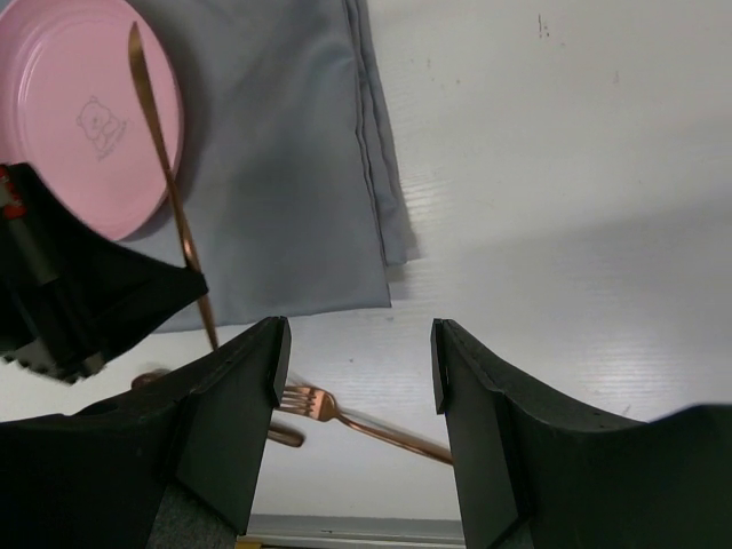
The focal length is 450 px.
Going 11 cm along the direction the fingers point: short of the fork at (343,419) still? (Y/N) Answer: N
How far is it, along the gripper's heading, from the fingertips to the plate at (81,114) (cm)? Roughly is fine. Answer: 25
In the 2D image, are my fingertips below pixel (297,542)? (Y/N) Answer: N
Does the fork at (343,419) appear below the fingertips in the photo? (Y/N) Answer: Y
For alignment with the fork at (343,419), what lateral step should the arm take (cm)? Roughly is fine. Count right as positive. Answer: -2
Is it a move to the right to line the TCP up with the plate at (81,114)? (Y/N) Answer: N
